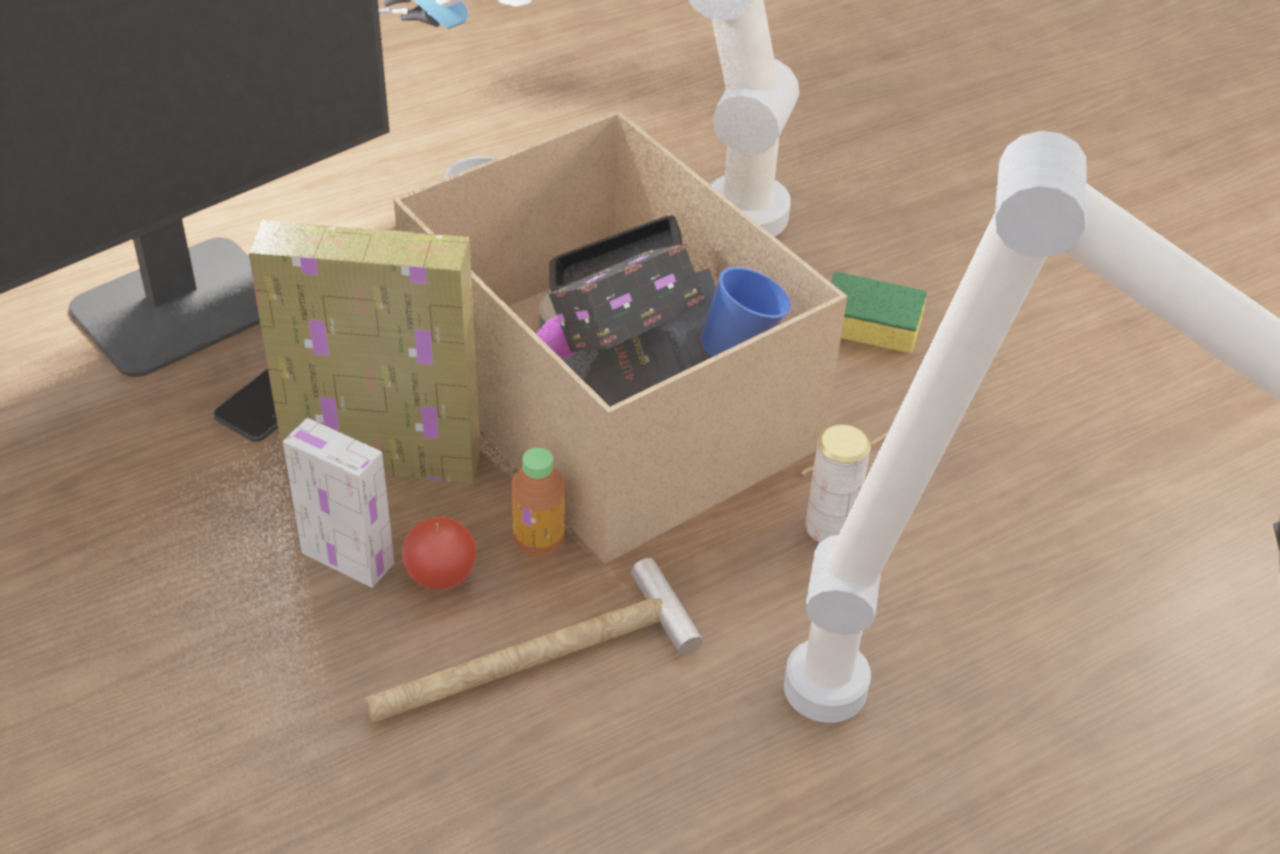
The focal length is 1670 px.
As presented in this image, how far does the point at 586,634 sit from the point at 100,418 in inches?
24.79

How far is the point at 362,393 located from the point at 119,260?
0.513m

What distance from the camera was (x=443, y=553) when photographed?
1657 mm

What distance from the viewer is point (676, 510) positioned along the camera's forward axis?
175.6 centimetres

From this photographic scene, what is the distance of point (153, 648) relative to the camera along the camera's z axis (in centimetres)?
163.9

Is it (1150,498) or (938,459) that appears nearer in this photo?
(938,459)

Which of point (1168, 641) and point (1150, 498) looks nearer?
point (1168, 641)

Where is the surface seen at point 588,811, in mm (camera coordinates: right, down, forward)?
(-47, 351, 1524)

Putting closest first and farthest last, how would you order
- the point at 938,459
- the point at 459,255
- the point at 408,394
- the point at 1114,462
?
the point at 938,459, the point at 459,255, the point at 408,394, the point at 1114,462

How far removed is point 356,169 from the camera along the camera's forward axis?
2203 mm

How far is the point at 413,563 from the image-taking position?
1664 mm

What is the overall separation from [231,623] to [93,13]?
2.079 feet

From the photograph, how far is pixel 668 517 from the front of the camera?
5.758 ft

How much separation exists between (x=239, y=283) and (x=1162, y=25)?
1.436 m

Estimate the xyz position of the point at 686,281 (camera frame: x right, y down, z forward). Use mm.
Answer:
(48, -150, 1716)

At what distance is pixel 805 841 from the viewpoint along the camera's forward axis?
59.38 inches

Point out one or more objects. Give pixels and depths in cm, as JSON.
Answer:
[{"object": "can", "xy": [836, 479], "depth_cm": 168.5}, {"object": "box", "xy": [627, 299], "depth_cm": 168.3}]

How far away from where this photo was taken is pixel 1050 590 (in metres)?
1.727
